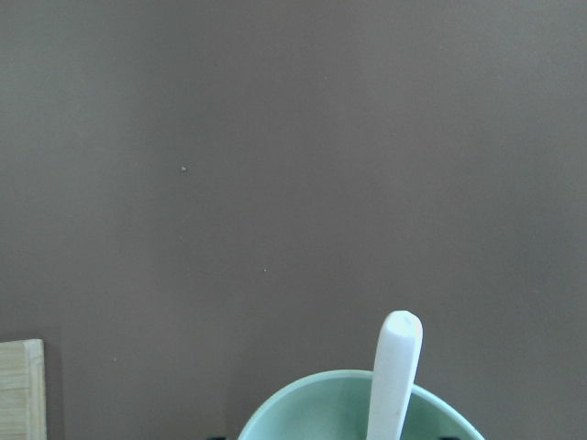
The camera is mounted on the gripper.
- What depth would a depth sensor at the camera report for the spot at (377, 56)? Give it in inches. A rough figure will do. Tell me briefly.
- Close to 10 inches.
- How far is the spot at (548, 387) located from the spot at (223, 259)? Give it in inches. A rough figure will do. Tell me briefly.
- About 8 inches, straight-line.
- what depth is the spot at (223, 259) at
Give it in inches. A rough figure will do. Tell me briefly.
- Depth: 11 inches.
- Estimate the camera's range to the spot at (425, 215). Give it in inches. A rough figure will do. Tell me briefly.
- About 10 inches from the camera.
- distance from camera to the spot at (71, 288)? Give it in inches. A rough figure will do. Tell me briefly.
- 13 inches, roughly.
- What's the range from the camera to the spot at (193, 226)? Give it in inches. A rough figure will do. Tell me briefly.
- 12 inches from the camera.
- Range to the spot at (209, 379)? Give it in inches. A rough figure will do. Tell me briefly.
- 11 inches or so.
